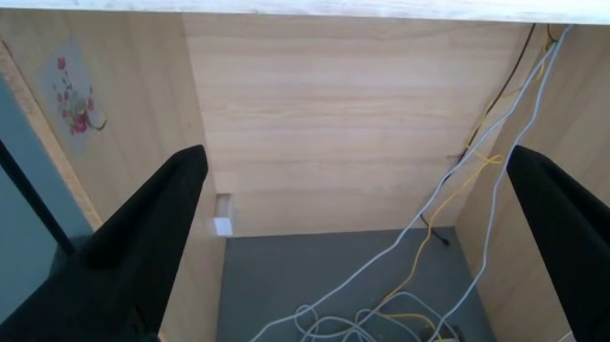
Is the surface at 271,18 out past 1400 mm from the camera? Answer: Nope.
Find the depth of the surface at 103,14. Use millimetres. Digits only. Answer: 417
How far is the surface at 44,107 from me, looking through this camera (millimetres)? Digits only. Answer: 315
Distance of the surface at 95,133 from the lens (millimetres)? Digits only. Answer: 392
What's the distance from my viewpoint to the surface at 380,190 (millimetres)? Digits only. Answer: 1092
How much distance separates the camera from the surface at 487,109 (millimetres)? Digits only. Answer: 922
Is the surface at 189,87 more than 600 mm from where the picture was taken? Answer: Yep.
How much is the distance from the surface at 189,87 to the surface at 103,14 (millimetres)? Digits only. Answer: 350
